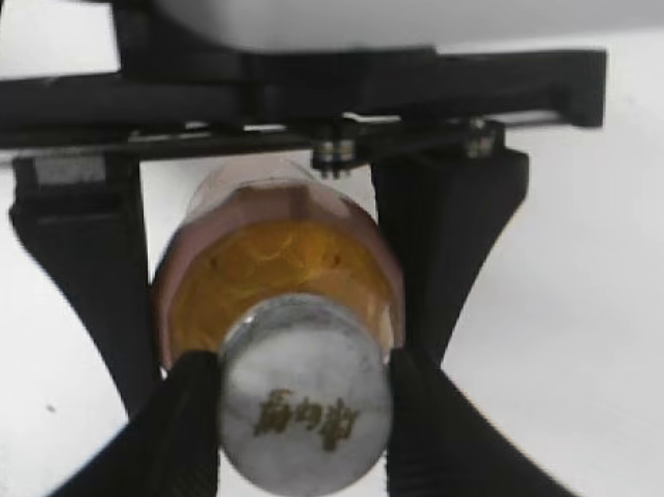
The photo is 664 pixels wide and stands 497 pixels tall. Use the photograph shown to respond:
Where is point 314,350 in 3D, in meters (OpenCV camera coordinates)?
(-0.003, 0.016, 0.106)

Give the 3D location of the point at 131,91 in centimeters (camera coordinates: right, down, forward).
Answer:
(-3.7, -2.9, 12.7)

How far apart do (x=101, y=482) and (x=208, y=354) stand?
1.47 inches

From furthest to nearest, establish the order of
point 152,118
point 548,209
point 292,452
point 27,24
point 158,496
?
point 548,209, point 27,24, point 152,118, point 292,452, point 158,496

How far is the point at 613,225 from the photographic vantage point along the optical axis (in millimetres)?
355

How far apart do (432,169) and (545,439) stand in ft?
0.835

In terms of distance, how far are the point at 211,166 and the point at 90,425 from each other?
13.2cm

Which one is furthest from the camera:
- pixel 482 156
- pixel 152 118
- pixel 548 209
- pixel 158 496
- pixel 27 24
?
pixel 548 209

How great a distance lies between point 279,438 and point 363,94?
0.063m

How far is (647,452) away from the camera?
1.245ft

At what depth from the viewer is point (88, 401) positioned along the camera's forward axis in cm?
31.8

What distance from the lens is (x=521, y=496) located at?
76 mm

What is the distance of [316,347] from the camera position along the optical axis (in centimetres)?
10.7

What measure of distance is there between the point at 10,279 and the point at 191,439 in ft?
0.807

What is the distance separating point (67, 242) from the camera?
0.442ft

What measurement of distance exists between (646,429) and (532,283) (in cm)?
10.6

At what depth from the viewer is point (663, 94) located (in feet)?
1.146

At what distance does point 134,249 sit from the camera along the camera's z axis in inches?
5.44

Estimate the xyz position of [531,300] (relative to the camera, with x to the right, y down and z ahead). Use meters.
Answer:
(0.100, 0.026, 0.353)

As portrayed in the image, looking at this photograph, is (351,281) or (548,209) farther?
(548,209)

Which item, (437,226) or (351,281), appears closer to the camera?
(351,281)

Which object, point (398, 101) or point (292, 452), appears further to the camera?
point (398, 101)

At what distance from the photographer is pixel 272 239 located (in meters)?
0.139
